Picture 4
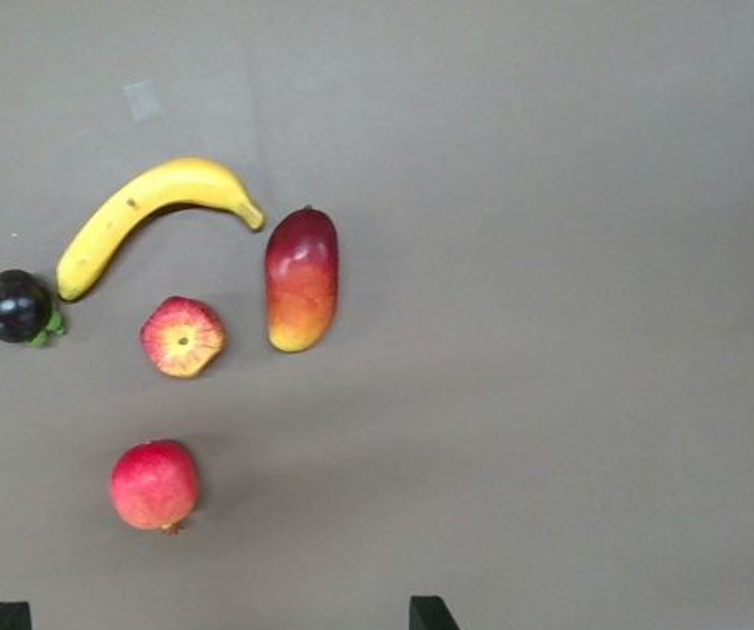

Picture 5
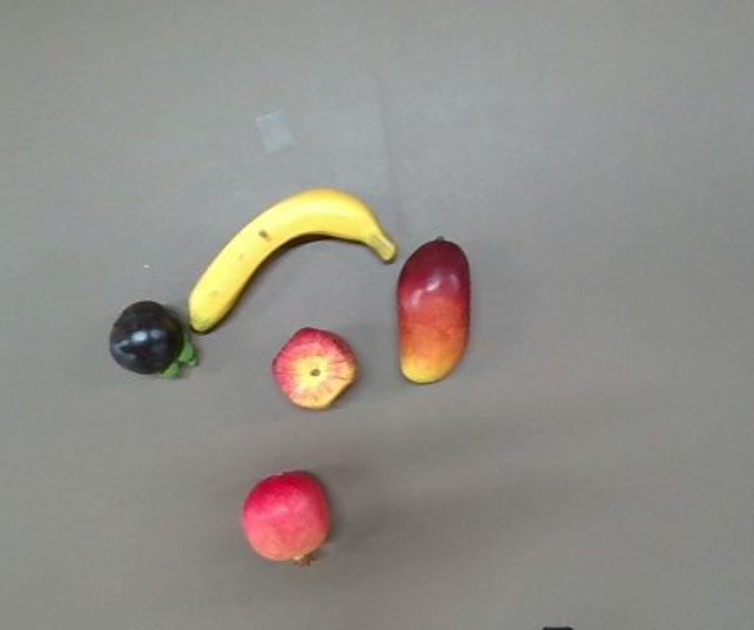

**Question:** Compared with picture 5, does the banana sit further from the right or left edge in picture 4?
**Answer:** right

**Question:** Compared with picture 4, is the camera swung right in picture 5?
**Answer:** no

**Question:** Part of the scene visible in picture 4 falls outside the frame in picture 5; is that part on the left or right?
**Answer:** right

